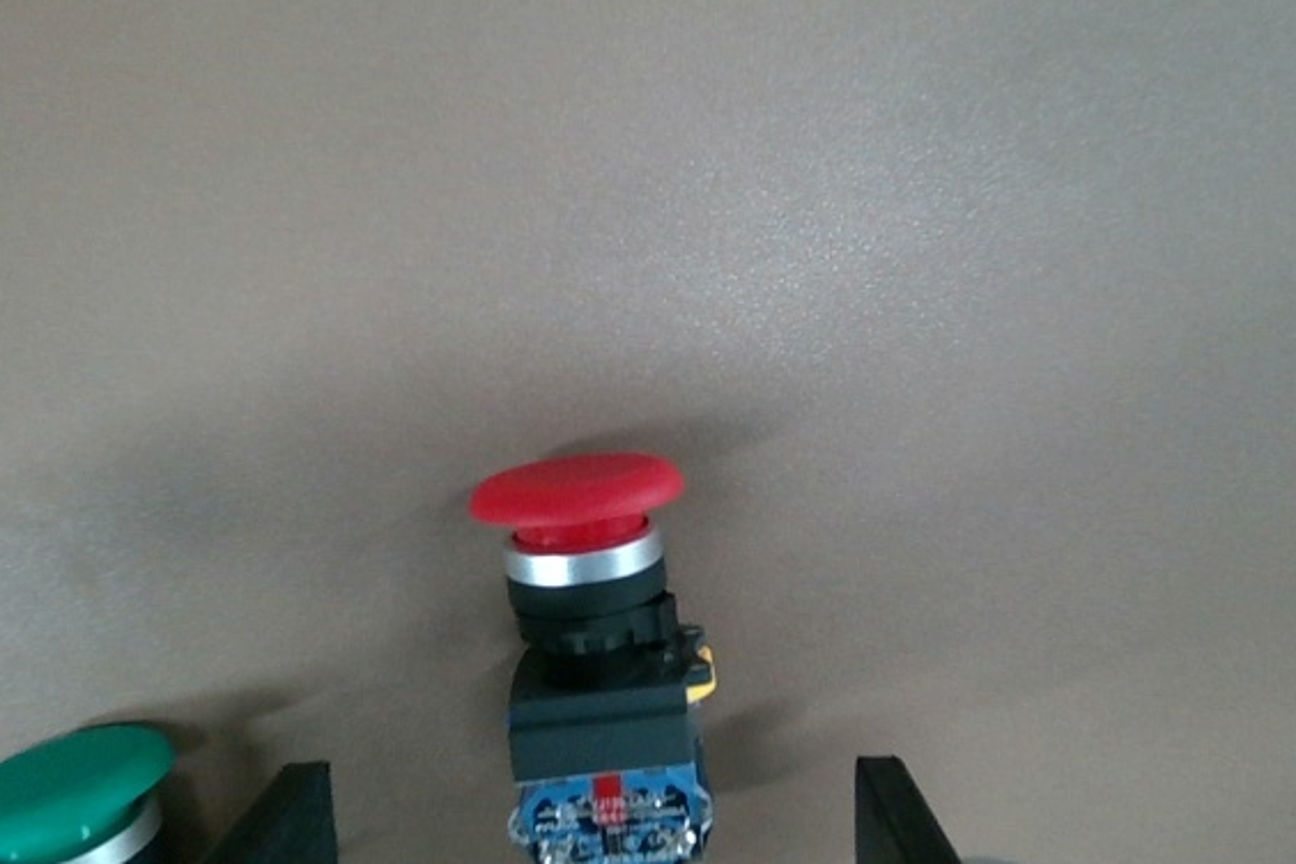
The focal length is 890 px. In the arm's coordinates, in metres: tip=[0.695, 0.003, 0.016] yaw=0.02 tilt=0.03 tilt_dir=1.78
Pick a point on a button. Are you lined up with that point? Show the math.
Button: pixel (591, 656)
Where the gripper would land: (595, 769)
Gap right in the image ≈ -0.001 m
Gap up in the image ≈ 0.021 m
Image right, in the arm's axes = (cos(yaw), sin(yaw)) = (cos(0.02), sin(0.02)) = (1.000, 0.020)
Image up, in the arm's axes = (-sin(yaw), cos(yaw)) = (-0.020, 1.000)
Move = gap right × image right + gap up × image up = -0.001 × (1.000, 0.020) + 0.021 × (-0.020, 1.000) = (-0.001, 0.021) m
New position = tip + move = (0.695, 0.003) + (-0.001, 0.021) = (0.694, 0.024) m
Length of the move = √((-0.001)² + 0.021²) = 0.021 m
Lined up (within 0.02 m)? 0.021 ≥ 0.02, so no
